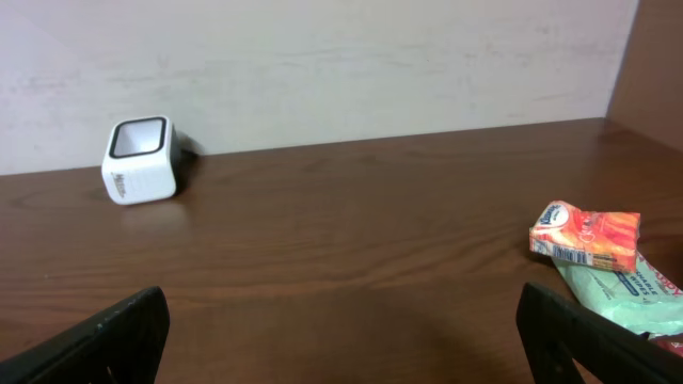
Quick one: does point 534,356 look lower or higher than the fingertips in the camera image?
lower
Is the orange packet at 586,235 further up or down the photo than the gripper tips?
up
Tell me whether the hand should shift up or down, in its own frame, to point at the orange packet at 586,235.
down
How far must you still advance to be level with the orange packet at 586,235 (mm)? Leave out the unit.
170
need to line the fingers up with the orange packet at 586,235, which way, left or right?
right
